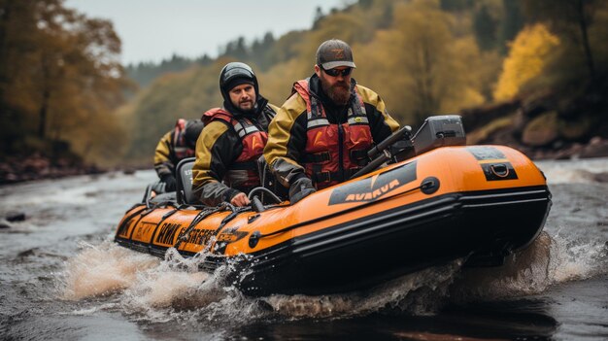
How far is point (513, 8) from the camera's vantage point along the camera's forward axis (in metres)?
52.1

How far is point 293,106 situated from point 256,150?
0.99m

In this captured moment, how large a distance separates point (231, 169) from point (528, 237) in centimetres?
278

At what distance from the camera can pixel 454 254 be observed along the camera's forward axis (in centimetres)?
394

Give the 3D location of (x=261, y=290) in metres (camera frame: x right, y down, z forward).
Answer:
(-0.28, 0.81, 4.55)

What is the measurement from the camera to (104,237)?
32.4 feet

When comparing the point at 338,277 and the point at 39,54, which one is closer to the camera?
the point at 338,277

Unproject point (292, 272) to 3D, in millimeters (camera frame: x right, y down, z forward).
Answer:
(-71, 649, 4312)

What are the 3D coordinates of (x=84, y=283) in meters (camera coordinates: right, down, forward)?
(-1.99, 1.02, 6.14)

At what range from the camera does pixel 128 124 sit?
65.8 meters

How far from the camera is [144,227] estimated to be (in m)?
6.61

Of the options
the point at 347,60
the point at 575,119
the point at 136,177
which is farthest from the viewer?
the point at 136,177

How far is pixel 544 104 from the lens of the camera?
2594 centimetres

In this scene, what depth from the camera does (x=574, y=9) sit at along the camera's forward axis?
24516 mm

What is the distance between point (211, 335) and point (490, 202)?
1.85m

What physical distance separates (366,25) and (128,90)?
46177 mm

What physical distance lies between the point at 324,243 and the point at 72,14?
31.3 m

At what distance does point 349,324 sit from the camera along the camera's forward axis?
409 centimetres

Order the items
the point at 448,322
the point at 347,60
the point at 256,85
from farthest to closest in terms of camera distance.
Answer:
1. the point at 256,85
2. the point at 347,60
3. the point at 448,322

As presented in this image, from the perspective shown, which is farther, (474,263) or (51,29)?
(51,29)

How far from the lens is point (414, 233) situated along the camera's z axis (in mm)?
3891

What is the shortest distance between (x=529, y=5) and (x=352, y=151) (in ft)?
74.6
